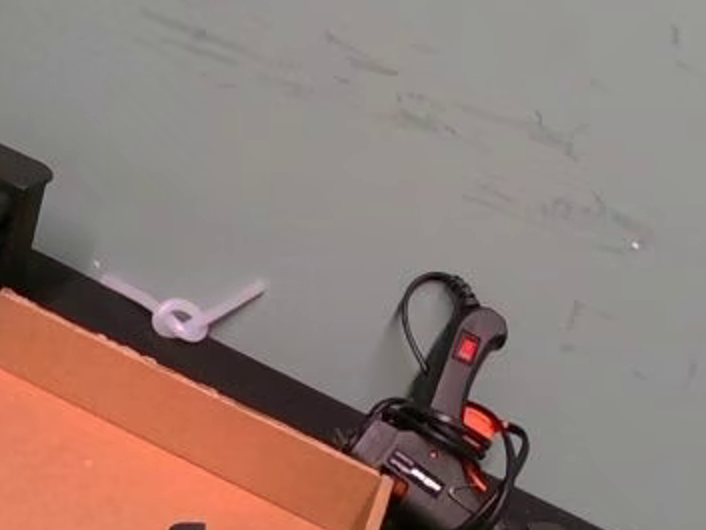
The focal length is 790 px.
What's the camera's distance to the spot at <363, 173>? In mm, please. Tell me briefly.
Somewhere near 398 mm.

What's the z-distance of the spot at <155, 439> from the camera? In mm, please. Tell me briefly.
Approximately 353 mm.

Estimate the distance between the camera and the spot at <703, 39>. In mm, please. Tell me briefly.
Maybe 338 mm.

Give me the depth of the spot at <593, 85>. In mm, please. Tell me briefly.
The spot at <593, 85> sits about 356 mm away.

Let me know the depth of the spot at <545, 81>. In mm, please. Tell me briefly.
It's roughly 361 mm from the lens.

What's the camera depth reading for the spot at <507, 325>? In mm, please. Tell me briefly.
Close to 385 mm.

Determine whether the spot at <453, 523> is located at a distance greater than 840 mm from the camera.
nope

